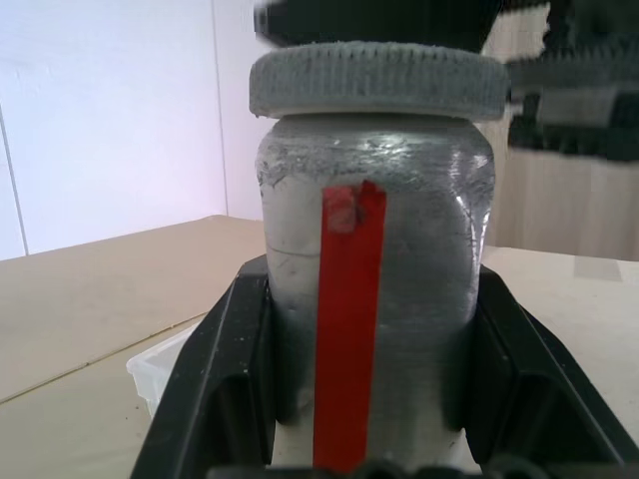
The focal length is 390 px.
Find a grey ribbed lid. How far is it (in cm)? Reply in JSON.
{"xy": [376, 81], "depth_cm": 5.7}
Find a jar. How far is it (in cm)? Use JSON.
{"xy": [380, 300], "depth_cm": 6.2}
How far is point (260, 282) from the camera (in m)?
0.075
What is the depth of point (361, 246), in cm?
6.0
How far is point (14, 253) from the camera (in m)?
0.570
